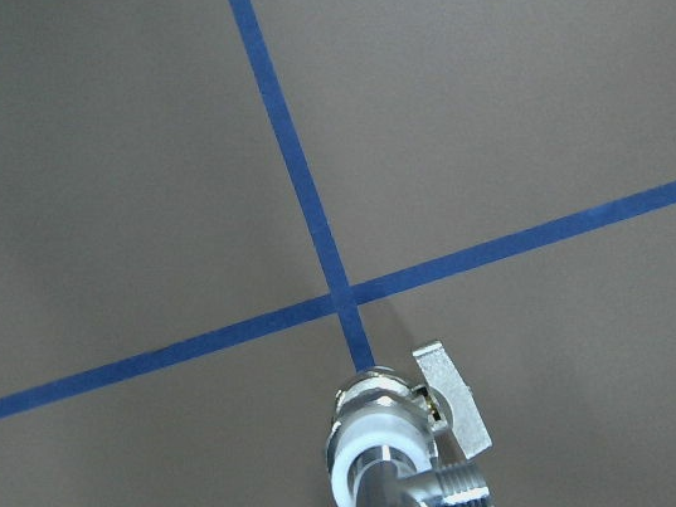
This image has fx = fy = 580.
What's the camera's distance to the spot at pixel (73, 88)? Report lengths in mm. 288 mm
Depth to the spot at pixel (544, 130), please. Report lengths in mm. 270 mm
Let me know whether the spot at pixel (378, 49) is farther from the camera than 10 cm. yep
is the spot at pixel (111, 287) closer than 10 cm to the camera nope
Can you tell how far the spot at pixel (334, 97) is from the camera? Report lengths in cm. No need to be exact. 28 cm
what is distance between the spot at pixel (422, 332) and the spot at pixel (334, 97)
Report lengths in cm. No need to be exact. 12 cm
